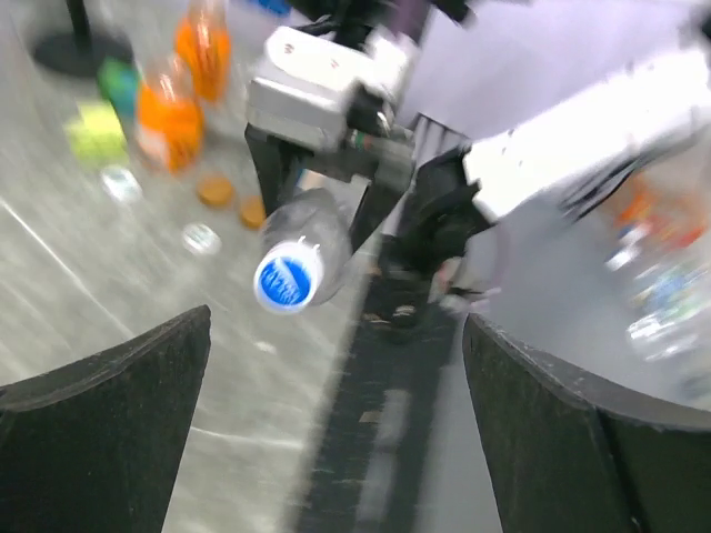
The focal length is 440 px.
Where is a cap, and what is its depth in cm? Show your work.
Location: (290, 272)
Opposite edges: (260, 262), (315, 289)
Span in pixels = √((315 − 260)² + (289 − 262)²) = 61 px
True span ≈ 2.9 cm
Distance = focal length × true span / span in pixels = 440 × 2.9 / 61 = 20.9 cm
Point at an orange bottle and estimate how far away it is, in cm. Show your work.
Location: (203, 43)
Opposite edges: (177, 51), (230, 51)
Span in pixels = 230 − 177 = 53 px
True span ≈ 5.9 cm
Distance = focal length × true span / span in pixels = 440 × 5.9 / 53 = 49.0 cm
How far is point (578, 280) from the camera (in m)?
0.640
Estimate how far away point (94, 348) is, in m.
0.361
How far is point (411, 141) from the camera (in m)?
0.245
